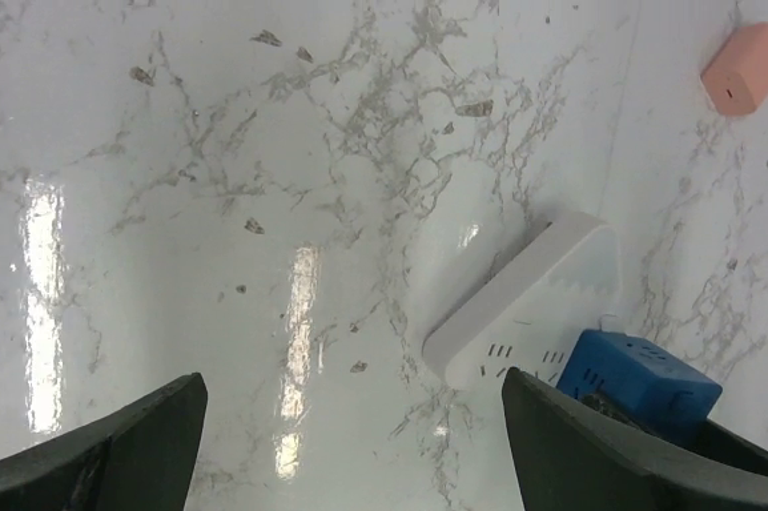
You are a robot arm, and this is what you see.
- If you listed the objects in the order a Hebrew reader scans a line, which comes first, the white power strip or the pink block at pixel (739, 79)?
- the pink block
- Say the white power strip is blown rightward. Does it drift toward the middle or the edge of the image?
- the edge
